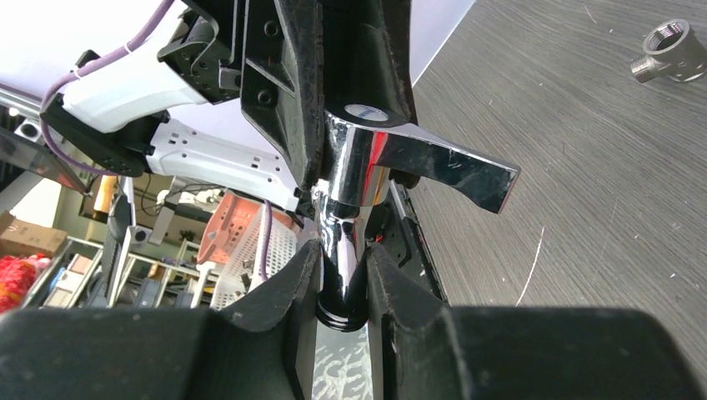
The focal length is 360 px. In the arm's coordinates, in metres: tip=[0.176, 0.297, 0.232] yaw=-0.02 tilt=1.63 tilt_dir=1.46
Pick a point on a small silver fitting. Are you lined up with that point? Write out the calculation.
Small silver fitting: at (674, 58)
Where the gripper would land if it went straight down: (613, 367)
Gap right in the picture ≈ 0.147 m
Gap up in the picture ≈ 0.155 m
Picture right, in the arm's axes = (cos(yaw), sin(yaw)) = (cos(-0.02), sin(-0.02)) = (1.000, -0.020)
Picture up, in the arm's axes = (-sin(yaw), cos(yaw)) = (0.020, 1.000)
Move = gap right · picture right + gap up · picture up = 0.147 · (1.000, -0.020) + 0.155 · (0.020, 1.000) = (0.150, 0.152) m
New position = tip + move = (0.176, 0.297) + (0.150, 0.152) = (0.326, 0.449) m
Distance to move = √(0.150² + 0.152²) = 0.214 m
Lined up (within 0.02 m)? 0.214 ≥ 0.02, so no
